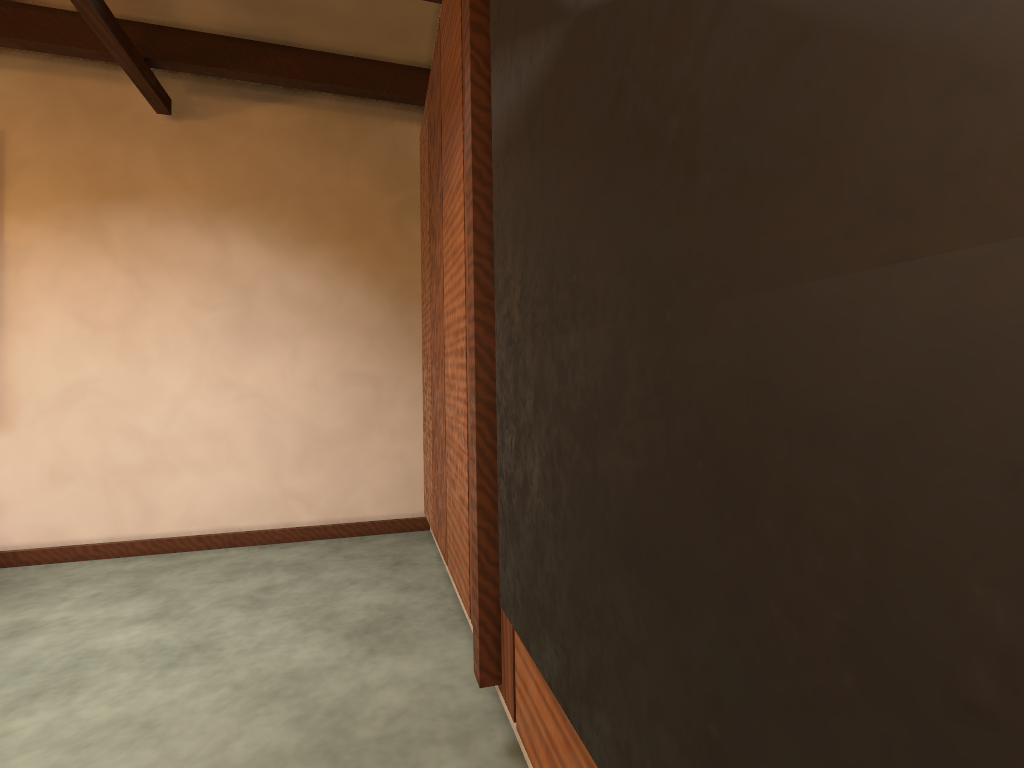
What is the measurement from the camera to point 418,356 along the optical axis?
3.516m

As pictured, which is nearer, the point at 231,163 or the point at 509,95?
the point at 509,95

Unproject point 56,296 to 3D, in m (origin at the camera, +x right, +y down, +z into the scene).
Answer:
(-2.744, -0.527, 2.950)

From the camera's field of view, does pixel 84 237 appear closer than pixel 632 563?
No

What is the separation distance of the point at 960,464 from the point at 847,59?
0.776 feet

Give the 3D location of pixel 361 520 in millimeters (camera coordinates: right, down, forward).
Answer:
(-1038, 941, 3378)

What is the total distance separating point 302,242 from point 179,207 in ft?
2.465

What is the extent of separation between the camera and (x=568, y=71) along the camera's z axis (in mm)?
700

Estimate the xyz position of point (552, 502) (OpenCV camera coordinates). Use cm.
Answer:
(6.5, 18.9, 78.1)

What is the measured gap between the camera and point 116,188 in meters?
3.050

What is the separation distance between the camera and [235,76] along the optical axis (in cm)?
289.4

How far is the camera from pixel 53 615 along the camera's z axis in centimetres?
216.2

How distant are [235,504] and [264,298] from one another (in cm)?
136.0

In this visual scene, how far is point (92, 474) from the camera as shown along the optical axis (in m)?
2.971

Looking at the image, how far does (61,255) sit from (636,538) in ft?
12.705

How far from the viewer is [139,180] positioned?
3084mm

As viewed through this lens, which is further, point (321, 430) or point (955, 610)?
point (321, 430)

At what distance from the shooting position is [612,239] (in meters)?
0.576

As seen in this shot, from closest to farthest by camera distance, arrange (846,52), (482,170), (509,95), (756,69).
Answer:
1. (846,52)
2. (756,69)
3. (509,95)
4. (482,170)

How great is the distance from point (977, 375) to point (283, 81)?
3.636 metres

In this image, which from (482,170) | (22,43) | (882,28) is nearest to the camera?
(882,28)

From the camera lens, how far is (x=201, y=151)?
10.442 ft

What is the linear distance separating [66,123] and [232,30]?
121.7 cm
